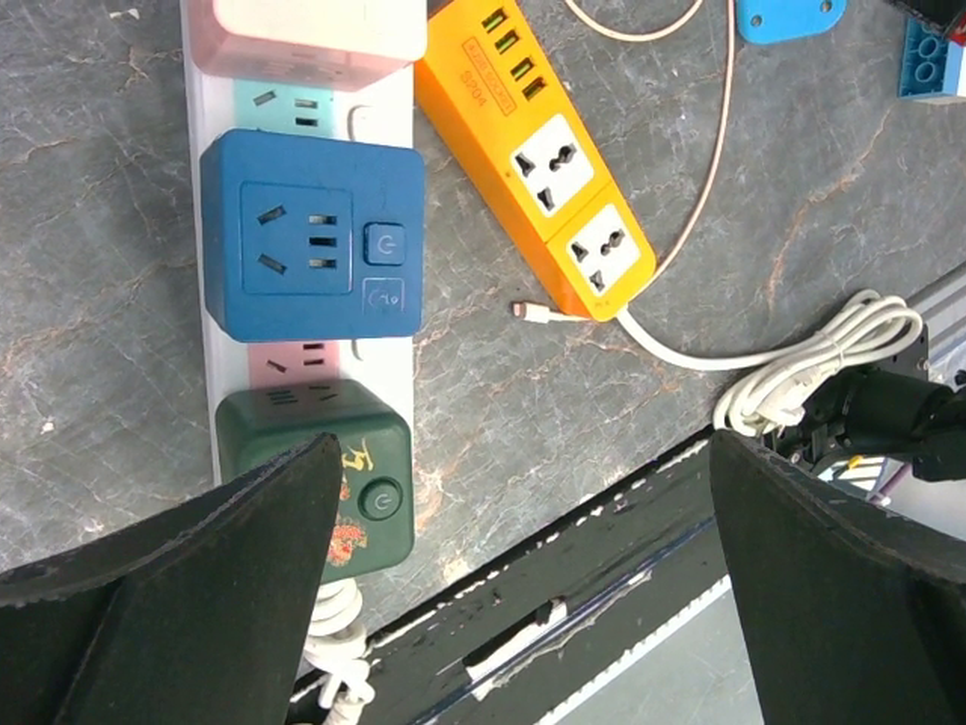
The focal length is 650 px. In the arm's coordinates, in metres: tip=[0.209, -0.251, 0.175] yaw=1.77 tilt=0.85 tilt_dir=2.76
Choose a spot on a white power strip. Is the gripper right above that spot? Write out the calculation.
White power strip: at (376, 109)
Going straight down, the gripper lands at: (347, 353)
Gap right in the picture ≈ 0.016 m
Gap up in the picture ≈ 0.094 m
Picture right, in the arm's axes = (cos(yaw), sin(yaw)) = (cos(1.77), sin(1.77)) = (-0.198, 0.980)
Picture up, in the arm's axes = (-sin(yaw), cos(yaw)) = (-0.980, -0.198)
Move = gap right * picture right + gap up * picture up = 0.016 * (-0.198, 0.980) + 0.094 * (-0.980, -0.198) = (-0.095, -0.003) m
Target = tip + move = (0.209, -0.251) + (-0.095, -0.003) = (0.114, -0.254) m
Length of the move = sqrt((-0.095)^2 + (-0.003)^2) = 0.095 m
Lined up (within 0.02 m)? 0.095 >= 0.02, so no
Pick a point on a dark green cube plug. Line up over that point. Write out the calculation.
Dark green cube plug: at (273, 419)
Going straight down, the gripper lands at: (347, 353)
Gap right in the picture ≈ -0.038 m
Gap up in the picture ≈ -0.010 m
Picture right, in the arm's axes = (cos(yaw), sin(yaw)) = (cos(1.77), sin(1.77)) = (-0.198, 0.980)
Picture up, in the arm's axes = (-sin(yaw), cos(yaw)) = (-0.980, -0.198)
Move = gap right * picture right + gap up * picture up = -0.038 * (-0.198, 0.980) + (-0.010) * (-0.980, -0.198) = (0.017, -0.035) m
Target = tip + move = (0.209, -0.251) + (0.017, -0.035) = (0.226, -0.286) m
Length of the move = sqrt(0.017^2 + (-0.035)^2) = 0.039 m
Lined up already (within 0.02 m)? 0.039 >= 0.02, so no
